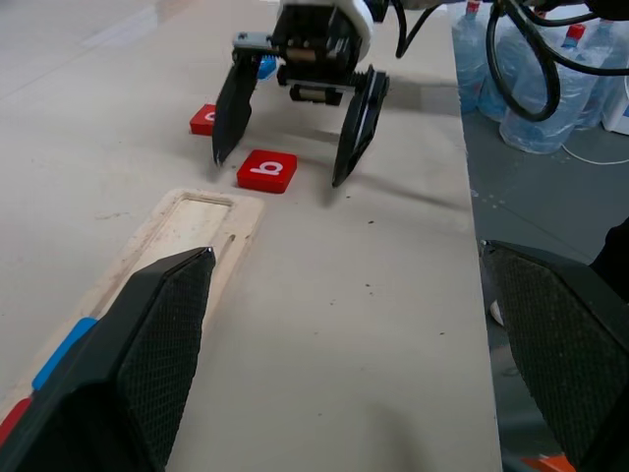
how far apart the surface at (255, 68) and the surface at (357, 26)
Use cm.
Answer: 7.8 cm
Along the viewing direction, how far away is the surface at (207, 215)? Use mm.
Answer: That's 223 mm.
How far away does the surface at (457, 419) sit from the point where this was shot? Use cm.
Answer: Estimated at 14.4 cm.
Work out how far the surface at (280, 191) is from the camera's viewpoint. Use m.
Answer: Depth: 0.241 m.
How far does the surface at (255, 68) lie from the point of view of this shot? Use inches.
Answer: 10.5 in or so.
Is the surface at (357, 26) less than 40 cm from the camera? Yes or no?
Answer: Yes
